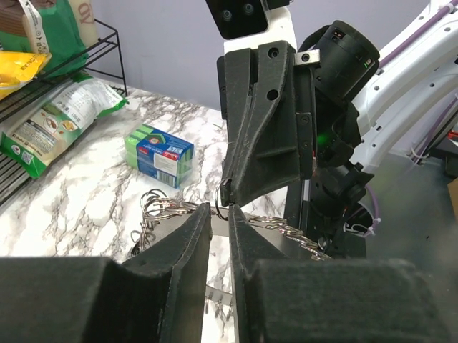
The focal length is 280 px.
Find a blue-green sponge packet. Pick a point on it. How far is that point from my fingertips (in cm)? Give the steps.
Where the fingertips would meet: at (218, 210), depth ≈ 14.9 cm
Blue-green sponge packet: at (161, 155), depth ≈ 51.8 cm
Forward = object depth − fingertip depth = 51.8 − 14.9 = 36.9 cm
Right of the fingertips ≈ -12.2 cm
Down from the fingertips ≈ -5.5 cm
Total distance = √(forward² + right² + down²) = √(36.9² + (-12.2)² + (-5.5)²) = 39.3 cm
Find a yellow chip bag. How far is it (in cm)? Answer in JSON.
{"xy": [19, 67], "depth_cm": 43.5}
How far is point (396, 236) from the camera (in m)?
0.561
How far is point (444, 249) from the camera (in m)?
0.556
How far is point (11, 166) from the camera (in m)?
0.515
